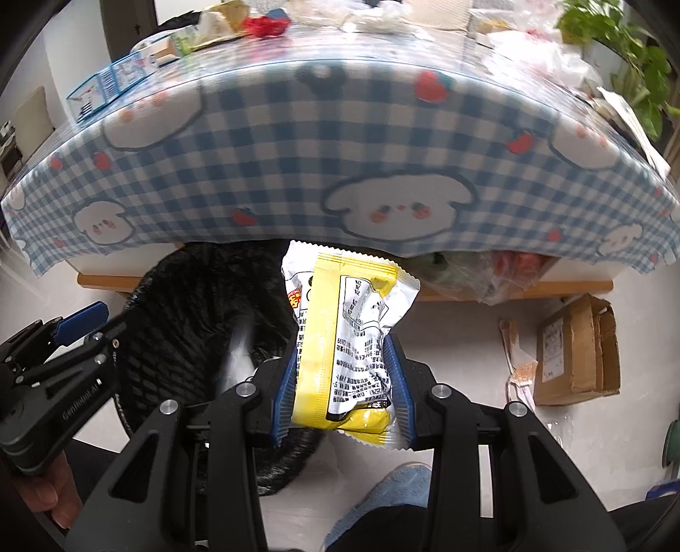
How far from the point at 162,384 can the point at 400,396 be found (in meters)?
0.359

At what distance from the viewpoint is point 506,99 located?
4.51 inches

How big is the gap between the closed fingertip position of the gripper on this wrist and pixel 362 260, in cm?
4.5

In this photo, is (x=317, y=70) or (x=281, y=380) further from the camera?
(x=317, y=70)

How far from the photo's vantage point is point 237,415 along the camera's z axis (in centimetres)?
6.1

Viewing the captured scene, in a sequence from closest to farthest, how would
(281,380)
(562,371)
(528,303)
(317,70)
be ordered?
(281,380), (317,70), (562,371), (528,303)

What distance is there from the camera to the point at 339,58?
111mm

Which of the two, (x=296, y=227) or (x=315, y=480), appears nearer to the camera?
(x=296, y=227)

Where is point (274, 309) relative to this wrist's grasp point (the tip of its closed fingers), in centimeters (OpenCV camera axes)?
(-10.0, 0.8, 21.9)

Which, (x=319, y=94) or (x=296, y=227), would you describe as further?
(x=296, y=227)

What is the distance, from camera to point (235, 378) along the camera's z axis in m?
0.420

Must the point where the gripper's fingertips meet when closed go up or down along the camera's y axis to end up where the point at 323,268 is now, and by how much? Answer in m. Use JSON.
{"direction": "up", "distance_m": 0.040}

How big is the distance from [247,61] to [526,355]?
2.130ft

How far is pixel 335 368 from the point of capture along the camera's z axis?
0.096m

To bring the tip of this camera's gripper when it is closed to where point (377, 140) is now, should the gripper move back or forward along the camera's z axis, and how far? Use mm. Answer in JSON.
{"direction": "forward", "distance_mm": 23}

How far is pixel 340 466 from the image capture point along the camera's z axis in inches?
15.02

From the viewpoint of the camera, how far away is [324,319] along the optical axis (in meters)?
0.106

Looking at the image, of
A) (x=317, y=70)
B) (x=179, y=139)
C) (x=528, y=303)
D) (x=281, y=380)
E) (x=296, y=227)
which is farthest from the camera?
(x=528, y=303)

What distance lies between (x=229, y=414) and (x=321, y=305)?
60mm

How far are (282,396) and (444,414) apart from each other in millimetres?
49

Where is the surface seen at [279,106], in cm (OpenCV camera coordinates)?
(-4.1, -10.2, 13.0)

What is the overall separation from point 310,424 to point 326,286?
2.30 inches

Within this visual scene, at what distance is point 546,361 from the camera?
0.424m

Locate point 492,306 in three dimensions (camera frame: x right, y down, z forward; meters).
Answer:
(0.335, 0.069, 0.534)

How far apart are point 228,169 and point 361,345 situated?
0.158 metres

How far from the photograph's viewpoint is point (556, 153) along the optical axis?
13.8 centimetres

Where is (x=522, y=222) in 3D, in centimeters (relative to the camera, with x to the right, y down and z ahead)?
(17.3, -5.3, 21.3)
